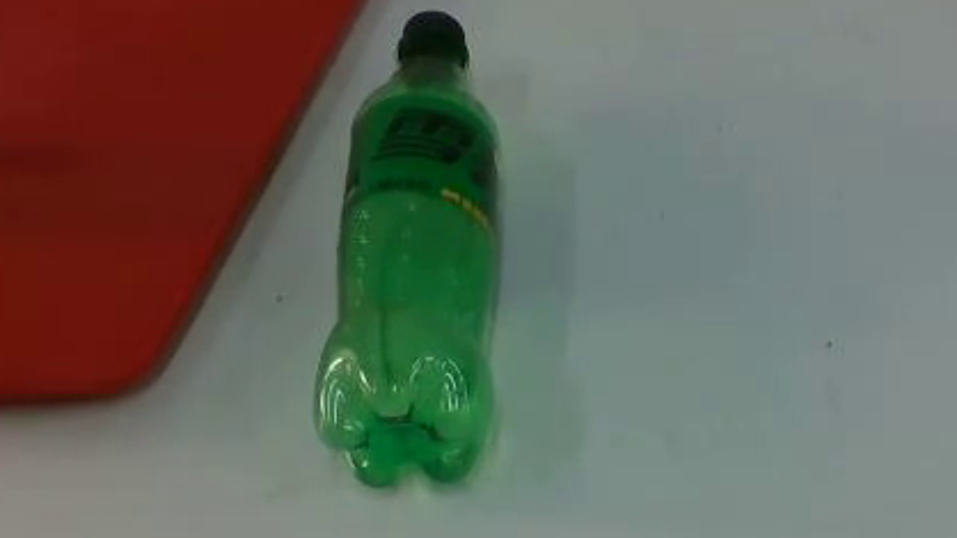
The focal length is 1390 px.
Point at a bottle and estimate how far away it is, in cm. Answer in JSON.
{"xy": [404, 388], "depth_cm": 46.1}
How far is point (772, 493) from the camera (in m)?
0.485
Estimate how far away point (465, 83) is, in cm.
59.7
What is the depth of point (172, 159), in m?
0.624
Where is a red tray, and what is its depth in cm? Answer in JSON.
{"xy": [124, 17], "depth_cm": 70.0}
